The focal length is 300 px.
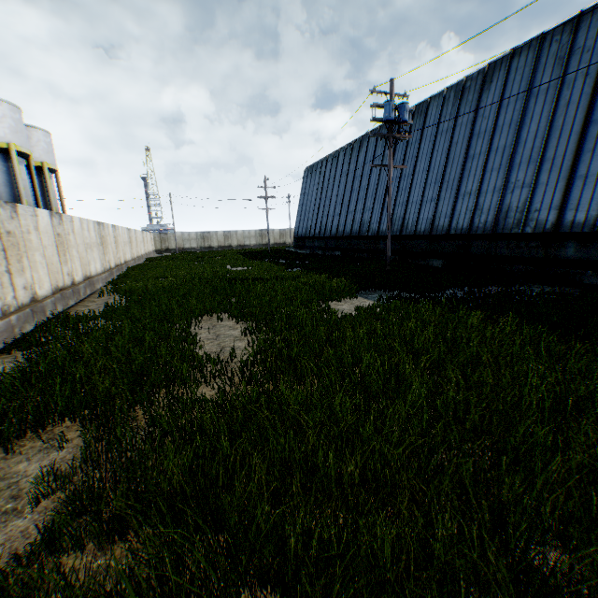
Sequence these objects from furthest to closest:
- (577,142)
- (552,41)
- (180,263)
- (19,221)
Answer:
(180,263) → (552,41) → (577,142) → (19,221)

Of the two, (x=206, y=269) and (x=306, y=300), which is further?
(x=206, y=269)

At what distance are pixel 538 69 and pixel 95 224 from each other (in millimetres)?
24307

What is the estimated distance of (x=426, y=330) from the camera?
6816 mm

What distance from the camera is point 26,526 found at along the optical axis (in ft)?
9.23

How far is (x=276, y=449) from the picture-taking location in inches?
125

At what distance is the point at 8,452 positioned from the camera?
3.78 m

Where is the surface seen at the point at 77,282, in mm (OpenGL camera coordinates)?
(-9567, 705, -12891)

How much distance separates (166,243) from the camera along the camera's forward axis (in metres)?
53.1

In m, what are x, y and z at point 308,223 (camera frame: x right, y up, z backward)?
(1.28, 9.79, -38.91)

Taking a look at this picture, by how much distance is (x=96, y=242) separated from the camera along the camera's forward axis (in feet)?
54.6

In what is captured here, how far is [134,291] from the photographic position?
1340 cm

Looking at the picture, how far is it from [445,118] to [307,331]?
20.2 meters

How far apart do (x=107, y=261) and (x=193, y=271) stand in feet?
16.7

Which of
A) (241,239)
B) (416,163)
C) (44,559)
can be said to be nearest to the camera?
(44,559)

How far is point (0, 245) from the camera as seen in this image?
305 inches

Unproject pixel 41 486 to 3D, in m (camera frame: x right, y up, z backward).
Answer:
(-2.82, -2.05, -3.28)

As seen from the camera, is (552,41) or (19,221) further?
(552,41)

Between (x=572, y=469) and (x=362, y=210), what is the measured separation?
2656cm

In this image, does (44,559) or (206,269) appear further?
(206,269)

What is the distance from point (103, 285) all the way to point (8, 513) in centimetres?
1627

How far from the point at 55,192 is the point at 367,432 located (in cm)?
3654

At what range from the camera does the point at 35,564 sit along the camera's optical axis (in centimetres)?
247
